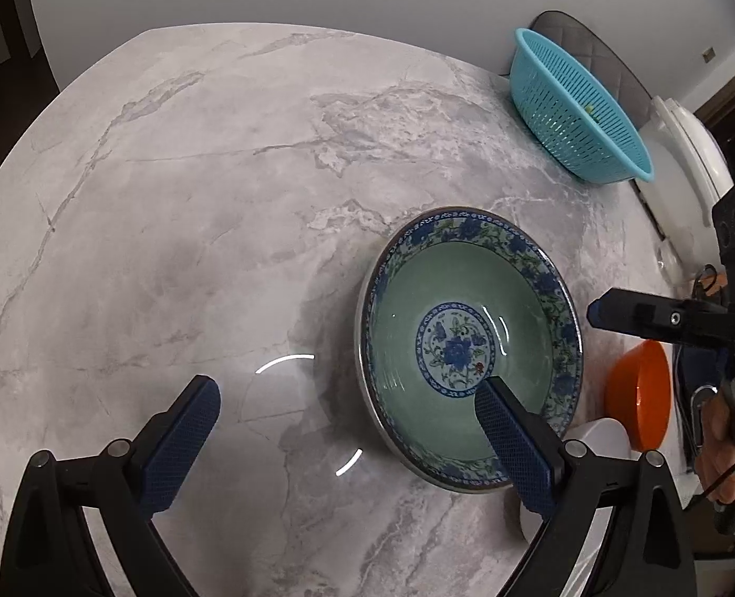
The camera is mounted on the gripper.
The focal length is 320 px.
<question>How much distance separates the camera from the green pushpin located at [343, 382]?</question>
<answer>This photo doesn't show any green pushpin.</answer>
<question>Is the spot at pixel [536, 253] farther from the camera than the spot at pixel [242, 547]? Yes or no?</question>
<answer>Yes</answer>
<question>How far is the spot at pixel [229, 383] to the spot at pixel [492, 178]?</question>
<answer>roughly 24.9 cm</answer>
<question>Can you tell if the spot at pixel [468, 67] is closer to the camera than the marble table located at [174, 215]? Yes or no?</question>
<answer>No</answer>
